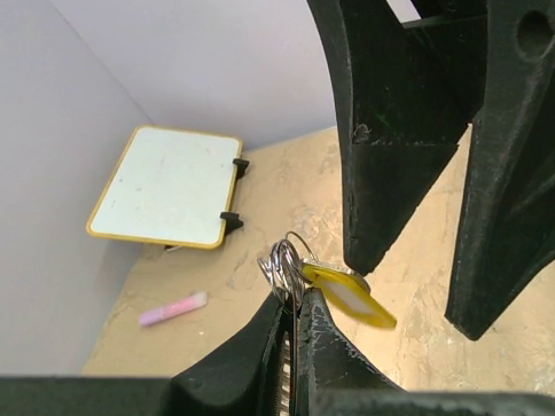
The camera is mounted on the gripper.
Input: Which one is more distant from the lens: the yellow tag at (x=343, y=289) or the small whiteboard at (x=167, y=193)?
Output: The small whiteboard.
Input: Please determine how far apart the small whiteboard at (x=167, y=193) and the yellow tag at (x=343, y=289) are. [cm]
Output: 68.4 cm.
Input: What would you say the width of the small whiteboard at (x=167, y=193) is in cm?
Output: 21.0 cm.
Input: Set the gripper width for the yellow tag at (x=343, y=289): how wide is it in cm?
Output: 1.3 cm.
